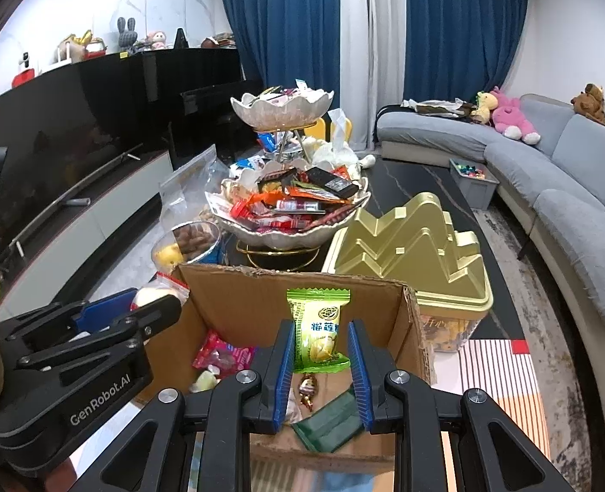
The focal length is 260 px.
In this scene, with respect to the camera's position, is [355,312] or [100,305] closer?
[100,305]

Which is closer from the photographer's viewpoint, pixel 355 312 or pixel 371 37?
pixel 355 312

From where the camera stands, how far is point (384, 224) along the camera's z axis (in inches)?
10.78

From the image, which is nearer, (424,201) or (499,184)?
(424,201)

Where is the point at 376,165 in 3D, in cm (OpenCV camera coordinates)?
(24.9, -27.7, 84.7)

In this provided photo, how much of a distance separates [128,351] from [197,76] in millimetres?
2295

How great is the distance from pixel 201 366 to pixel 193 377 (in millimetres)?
23

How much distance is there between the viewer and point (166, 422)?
0.181 ft

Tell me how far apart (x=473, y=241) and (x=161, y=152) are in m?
1.701

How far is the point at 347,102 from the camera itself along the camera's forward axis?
2120 millimetres

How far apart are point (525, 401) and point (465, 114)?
6.809ft

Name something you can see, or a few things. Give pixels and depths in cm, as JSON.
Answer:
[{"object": "red packet", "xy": [224, 353], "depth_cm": 28.2}, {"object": "small gold sweet", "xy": [307, 389], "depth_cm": 26.7}, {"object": "dark green wrapper", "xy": [331, 425], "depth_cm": 22.8}, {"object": "green packet", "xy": [319, 329], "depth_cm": 11.8}, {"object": "gold lid", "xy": [412, 244], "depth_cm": 25.1}]

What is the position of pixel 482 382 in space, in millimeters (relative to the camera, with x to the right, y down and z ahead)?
(236, 180, 252)

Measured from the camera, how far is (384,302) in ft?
0.746

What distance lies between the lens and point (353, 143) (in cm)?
233.2

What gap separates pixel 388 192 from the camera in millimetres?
680

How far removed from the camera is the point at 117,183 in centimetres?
111.1

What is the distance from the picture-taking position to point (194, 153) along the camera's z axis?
176.2 centimetres
